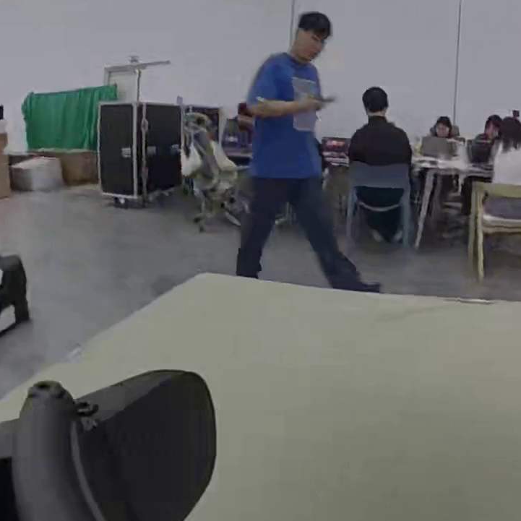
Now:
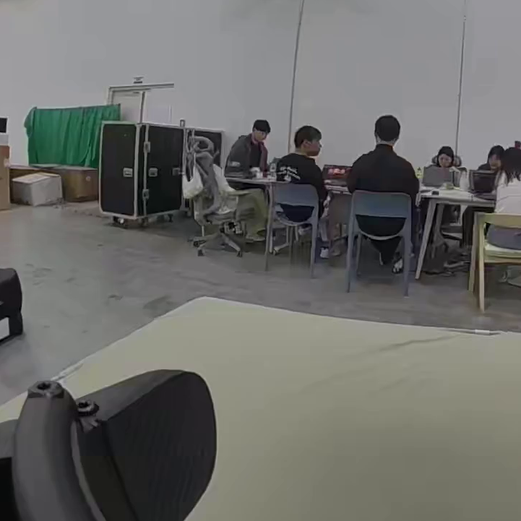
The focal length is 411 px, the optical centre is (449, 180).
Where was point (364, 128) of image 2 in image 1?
[355, 100]
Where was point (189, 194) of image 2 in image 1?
[188, 171]
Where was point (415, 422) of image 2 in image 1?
[413, 390]
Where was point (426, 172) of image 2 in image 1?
[424, 142]
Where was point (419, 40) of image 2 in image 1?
[415, 10]
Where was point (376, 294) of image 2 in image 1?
[376, 264]
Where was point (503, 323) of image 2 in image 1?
[501, 292]
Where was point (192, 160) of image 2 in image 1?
[190, 136]
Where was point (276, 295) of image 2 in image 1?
[277, 268]
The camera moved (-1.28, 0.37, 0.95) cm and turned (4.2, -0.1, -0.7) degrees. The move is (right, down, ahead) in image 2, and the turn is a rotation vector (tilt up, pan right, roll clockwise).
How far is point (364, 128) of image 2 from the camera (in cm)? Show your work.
Match in image 1: (355, 100)
Lens distortion: small
Without the rotation = (355, 100) rotated by (-4.2, 0.1, 0.7) degrees = (358, 130)
Shift in x = 358 − 364 = -6 px, too small to triangulate
Depth by eye ≈ 600.0 cm
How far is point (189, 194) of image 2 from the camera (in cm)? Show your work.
Match in image 1: (188, 171)
Lens distortion: too large to triangulate
Depth by eye ≈ 337.2 cm
